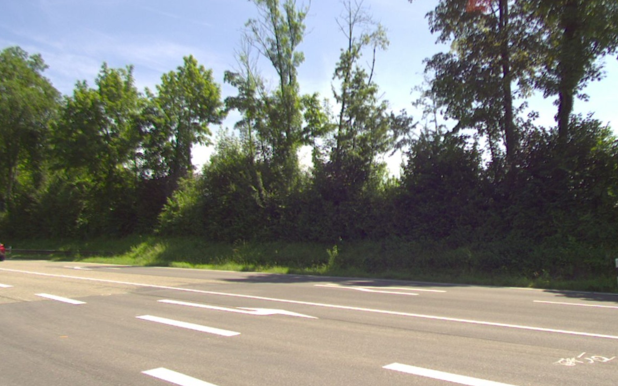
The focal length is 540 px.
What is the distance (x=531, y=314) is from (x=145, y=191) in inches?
1461

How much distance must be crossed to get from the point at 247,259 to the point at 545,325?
75.6ft

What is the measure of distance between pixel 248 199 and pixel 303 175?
4.04 m

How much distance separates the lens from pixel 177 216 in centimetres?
3875

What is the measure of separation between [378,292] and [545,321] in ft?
18.7

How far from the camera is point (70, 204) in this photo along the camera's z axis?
51.2 metres

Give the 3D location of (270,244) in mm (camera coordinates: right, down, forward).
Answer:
(-2082, 2764, 29888)

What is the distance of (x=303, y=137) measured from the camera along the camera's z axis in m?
31.5

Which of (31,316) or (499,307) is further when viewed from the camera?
(31,316)

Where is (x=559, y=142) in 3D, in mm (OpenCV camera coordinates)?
(9966, -1998, 20484)

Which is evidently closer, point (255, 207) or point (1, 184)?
point (255, 207)

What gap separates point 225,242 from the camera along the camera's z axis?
33742mm

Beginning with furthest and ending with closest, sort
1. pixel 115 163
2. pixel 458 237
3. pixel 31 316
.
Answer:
1. pixel 115 163
2. pixel 458 237
3. pixel 31 316

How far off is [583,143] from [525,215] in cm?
340

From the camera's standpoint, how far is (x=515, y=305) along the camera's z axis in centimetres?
1044

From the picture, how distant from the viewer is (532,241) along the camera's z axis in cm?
1964

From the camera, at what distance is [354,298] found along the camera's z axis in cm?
1226

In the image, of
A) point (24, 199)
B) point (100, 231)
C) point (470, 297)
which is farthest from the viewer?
point (24, 199)

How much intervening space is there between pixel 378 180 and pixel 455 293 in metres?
13.8

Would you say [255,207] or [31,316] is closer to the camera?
[31,316]

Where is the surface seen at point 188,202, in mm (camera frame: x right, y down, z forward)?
(-8277, 730, 38748)

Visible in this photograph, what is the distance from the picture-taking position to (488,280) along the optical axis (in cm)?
1676

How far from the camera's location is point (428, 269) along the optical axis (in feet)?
69.4
